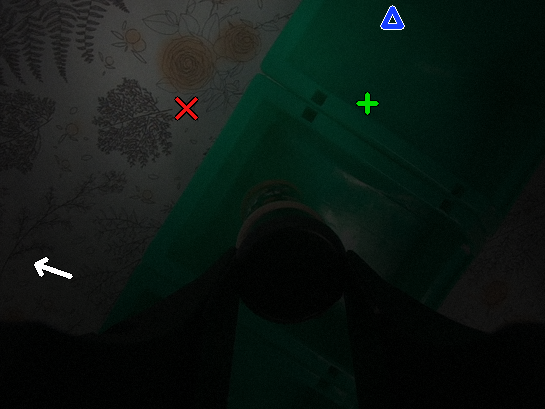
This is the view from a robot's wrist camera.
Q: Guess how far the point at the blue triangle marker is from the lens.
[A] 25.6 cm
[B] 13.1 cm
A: A
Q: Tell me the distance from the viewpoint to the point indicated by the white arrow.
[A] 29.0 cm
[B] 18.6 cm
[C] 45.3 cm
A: A
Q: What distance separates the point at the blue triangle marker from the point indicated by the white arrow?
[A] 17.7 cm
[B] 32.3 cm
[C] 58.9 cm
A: B
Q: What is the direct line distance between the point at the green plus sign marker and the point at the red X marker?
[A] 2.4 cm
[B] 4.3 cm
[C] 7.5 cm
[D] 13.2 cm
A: D
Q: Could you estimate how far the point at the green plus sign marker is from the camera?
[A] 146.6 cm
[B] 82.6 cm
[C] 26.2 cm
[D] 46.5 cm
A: C
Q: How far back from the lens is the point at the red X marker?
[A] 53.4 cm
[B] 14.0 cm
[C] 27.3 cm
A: C
